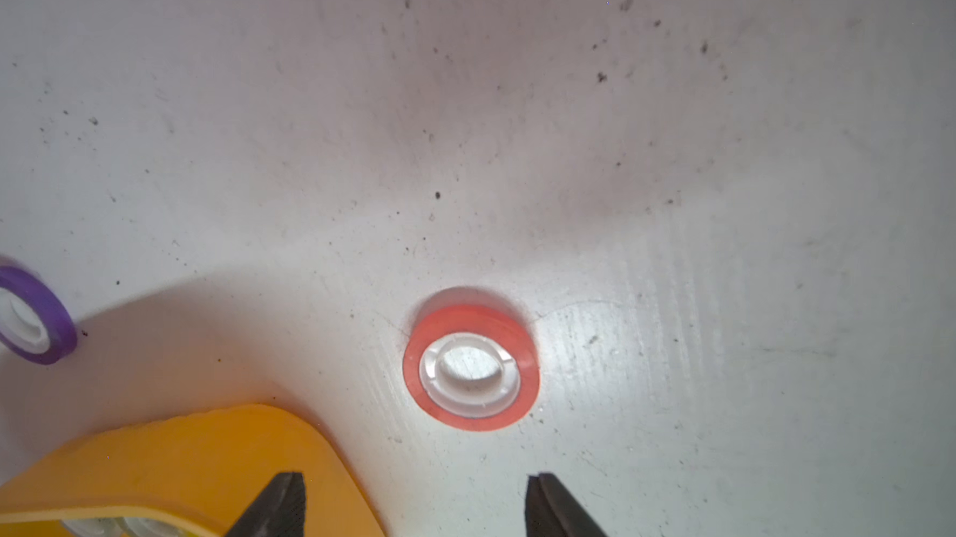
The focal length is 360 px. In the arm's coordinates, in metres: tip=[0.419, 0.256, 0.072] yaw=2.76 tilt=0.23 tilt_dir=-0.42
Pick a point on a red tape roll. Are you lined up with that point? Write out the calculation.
Red tape roll: pixel (470, 369)
Going straight down, the gripper lands at: (461, 357)
Offset right in the image ≈ 0.004 m
Offset up in the image ≈ -0.005 m
Image right, in the arm's axes = (cos(yaw), sin(yaw)) = (cos(2.76), sin(2.76)) = (-0.928, 0.372)
Image up, in the arm's axes = (-sin(yaw), cos(yaw)) = (-0.372, -0.928)
Move = offset right · image right + offset up · image up = 0.004 · (-0.928, 0.372) + (-0.005) · (-0.372, -0.928) = (-0.002, 0.006) m
Target = tip + move = (0.419, 0.256) + (-0.002, 0.006) = (0.417, 0.262) m
Distance to move = √((-0.002)² + 0.006²) = 0.006 m
Lined up (within 0.02 m)? 0.006 < 0.02, so yes
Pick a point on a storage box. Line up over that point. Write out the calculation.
Storage box: pixel (190, 458)
Going straight down, the gripper lands at: (461, 357)
Offset right in the image ≈ -0.108 m
Offset up in the image ≈ -0.040 m
Image right, in the arm's axes = (cos(yaw), sin(yaw)) = (cos(2.76), sin(2.76)) = (-0.928, 0.372)
Image up, in the arm's axes = (-sin(yaw), cos(yaw)) = (-0.372, -0.928)
Move = offset right · image right + offset up · image up = -0.108 · (-0.928, 0.372) + (-0.040) · (-0.372, -0.928) = (0.115, -0.003) m
Target = tip + move = (0.419, 0.256) + (0.115, -0.003) = (0.534, 0.253) m
Distance to move = √(0.115² + (-0.003)²) = 0.115 m
Lined up before moving (within 0.02 m)? 0.115 ≥ 0.02, so no
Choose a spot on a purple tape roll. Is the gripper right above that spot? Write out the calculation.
Purple tape roll: pixel (22, 312)
Going straight down, the gripper lands at: (461, 357)
Offset right in the image ≈ -0.243 m
Offset up in the image ≈ -0.012 m (measured in the arm's xy plane; from this camera angle, the point appears above the landing spot)
Image right, in the arm's axes = (cos(yaw), sin(yaw)) = (cos(2.76), sin(2.76)) = (-0.928, 0.372)
Image up, in the arm's axes = (-sin(yaw), cos(yaw)) = (-0.372, -0.928)
Move = offset right · image right + offset up · image up = -0.243 · (-0.928, 0.372) + (-0.012) · (-0.372, -0.928) = (0.230, -0.079) m
Target = tip + move = (0.419, 0.256) + (0.230, -0.079) = (0.649, 0.177) m
Distance to move = √(0.230² + (-0.079)²) = 0.243 m
Lined up (within 0.02 m)? 0.243 ≥ 0.02, so no
